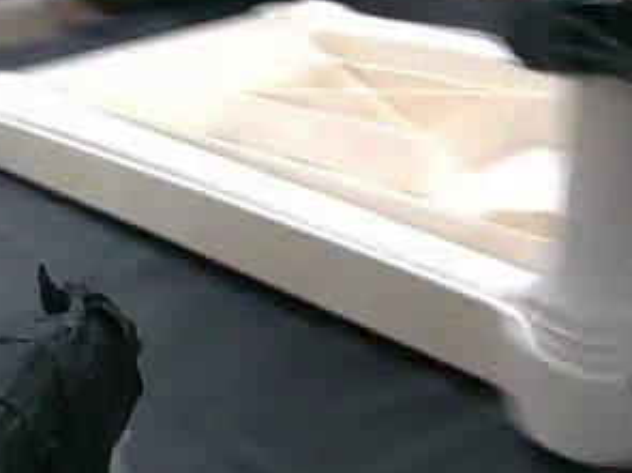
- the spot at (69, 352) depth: 89 millimetres
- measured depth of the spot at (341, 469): 284 millimetres
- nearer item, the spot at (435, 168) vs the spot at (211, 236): the spot at (211, 236)
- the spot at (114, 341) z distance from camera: 101 millimetres
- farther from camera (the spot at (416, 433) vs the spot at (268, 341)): the spot at (268, 341)
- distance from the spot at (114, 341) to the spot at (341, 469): 197 millimetres
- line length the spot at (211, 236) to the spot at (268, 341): 80 millimetres
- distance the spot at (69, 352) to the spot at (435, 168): 406 millimetres
